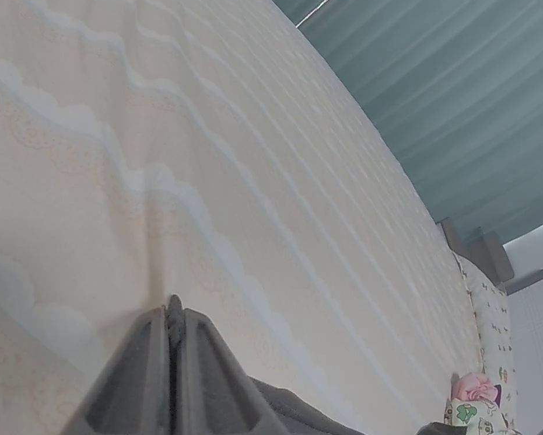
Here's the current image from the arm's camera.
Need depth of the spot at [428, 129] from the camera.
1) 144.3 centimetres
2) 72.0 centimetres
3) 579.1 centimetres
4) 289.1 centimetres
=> 1) 144.3 centimetres
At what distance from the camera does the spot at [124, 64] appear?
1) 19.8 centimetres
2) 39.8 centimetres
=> 1) 19.8 centimetres
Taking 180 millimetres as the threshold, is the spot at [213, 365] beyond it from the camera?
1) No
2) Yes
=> 1) No
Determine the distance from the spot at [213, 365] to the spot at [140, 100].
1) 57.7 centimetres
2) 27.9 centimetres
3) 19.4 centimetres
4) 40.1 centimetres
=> 3) 19.4 centimetres
